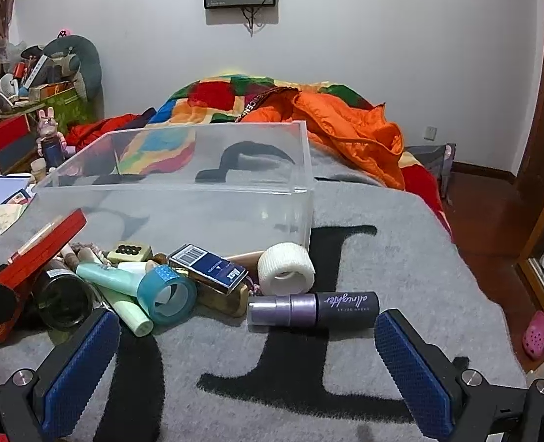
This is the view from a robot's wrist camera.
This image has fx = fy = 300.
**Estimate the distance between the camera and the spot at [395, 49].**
Roughly 1.53 meters from the viewpoint.

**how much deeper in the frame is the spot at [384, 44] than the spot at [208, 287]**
Estimated 1.32 meters.

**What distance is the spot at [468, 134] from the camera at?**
It's roughly 1.79 meters from the lens.

